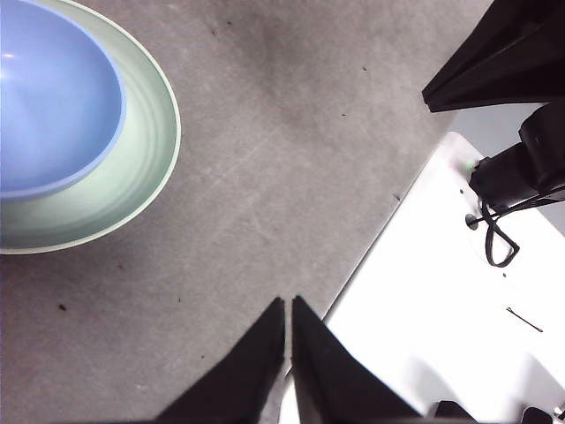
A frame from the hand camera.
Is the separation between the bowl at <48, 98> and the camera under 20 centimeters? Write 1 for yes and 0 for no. 0
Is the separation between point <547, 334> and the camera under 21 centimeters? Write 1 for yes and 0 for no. 0
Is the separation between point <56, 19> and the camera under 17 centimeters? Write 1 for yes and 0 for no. 0
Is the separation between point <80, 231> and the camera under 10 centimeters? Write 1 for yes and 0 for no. 0
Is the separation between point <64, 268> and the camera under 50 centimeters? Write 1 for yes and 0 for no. 1
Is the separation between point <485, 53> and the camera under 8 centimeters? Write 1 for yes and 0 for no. 0
